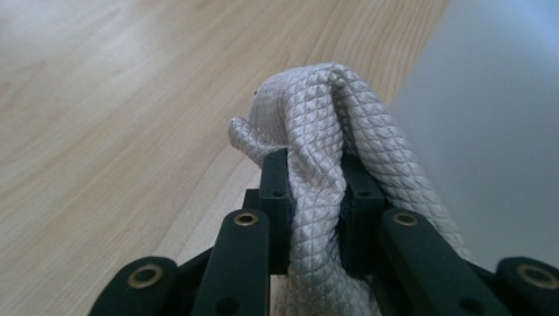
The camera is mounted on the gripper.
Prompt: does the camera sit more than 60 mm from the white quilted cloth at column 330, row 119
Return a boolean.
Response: True

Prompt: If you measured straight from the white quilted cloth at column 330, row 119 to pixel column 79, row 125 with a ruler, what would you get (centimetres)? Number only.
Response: 16.1

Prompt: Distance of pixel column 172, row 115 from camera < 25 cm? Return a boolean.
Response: True

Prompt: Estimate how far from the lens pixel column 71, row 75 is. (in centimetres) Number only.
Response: 19.3

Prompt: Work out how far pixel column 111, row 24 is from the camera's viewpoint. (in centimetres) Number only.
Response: 22.2

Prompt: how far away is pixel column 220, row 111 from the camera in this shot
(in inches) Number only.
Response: 7.3

